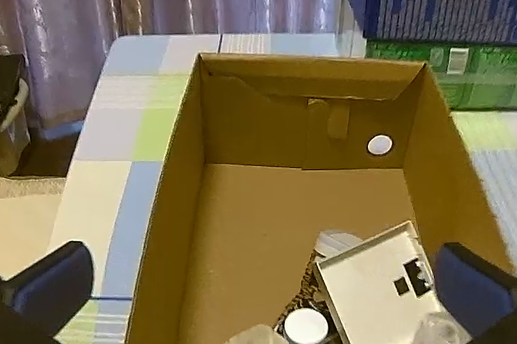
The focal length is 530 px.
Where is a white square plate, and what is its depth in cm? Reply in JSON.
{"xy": [378, 293], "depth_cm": 35.2}
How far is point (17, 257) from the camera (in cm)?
74.5
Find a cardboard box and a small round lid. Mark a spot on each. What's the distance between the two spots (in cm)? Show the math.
Cardboard box: at (441, 164), depth ≈ 41.5 cm
Small round lid: at (305, 328), depth ≈ 34.8 cm
Offset across the image ≈ 15.8 cm
Depth offset = 41.5 - 34.8 = 6.7 cm
Distance = √(offset across the image² + depth offset²) = √(15.8² + 6.7²) = 17.2 cm
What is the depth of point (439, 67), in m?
0.585
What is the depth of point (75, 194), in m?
0.498
